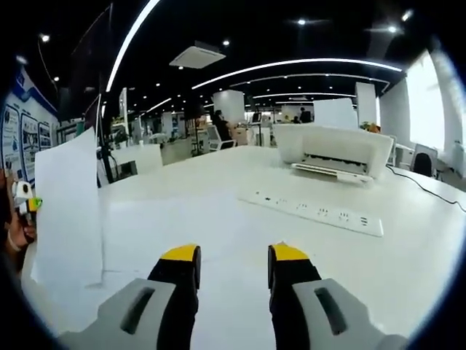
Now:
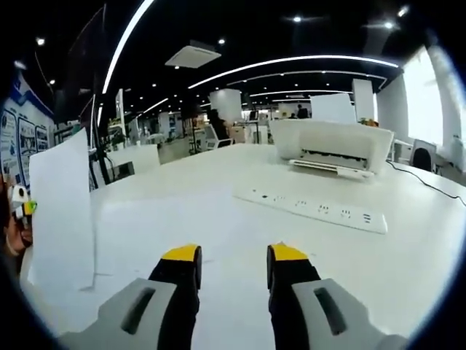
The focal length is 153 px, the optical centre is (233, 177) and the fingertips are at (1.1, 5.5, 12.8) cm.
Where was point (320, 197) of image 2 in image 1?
[320, 200]
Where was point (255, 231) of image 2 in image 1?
[258, 232]
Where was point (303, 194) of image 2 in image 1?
[304, 197]
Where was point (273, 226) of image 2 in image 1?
[274, 227]
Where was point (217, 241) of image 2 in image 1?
[218, 242]
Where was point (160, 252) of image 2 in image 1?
[160, 252]
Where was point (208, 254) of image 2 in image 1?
[207, 254]
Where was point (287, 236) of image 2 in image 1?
[288, 237]
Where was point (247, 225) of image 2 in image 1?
[250, 226]
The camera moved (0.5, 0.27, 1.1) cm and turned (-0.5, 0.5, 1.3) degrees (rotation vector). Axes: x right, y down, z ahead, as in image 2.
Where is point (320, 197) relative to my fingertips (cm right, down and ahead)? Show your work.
Match in image 1: (320, 200)
Lens distortion: too large to triangulate
Depth by eye ≈ 26.5 cm
Right of the camera ≈ 17.0 cm
Down from the camera ≈ 4.0 cm
From the fingertips = (right, down, depth) - fingertips = (17.0, 4.0, 26.5) - (1.1, 5.5, 12.8) = (15.9, -1.5, 13.7) cm
Between the fingers? no
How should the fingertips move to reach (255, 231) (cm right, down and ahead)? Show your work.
Match in image 1: (258, 232)
Lens distortion: small
With the camera's turn undone = (258, 232) rotated by (0.5, -0.5, -1.3) degrees = (258, 230)
Parallax in x = 258 - 255 = 3 px, too small to triangulate
Depth by eye ≈ 20.1 cm
Right of the camera ≈ 3.0 cm
Down from the camera ≈ 7.5 cm
From the fingertips = (right, down, depth) - fingertips = (3.0, 7.5, 20.1) - (1.1, 5.5, 12.8) = (1.9, 2.0, 7.3) cm
Between the fingers? no
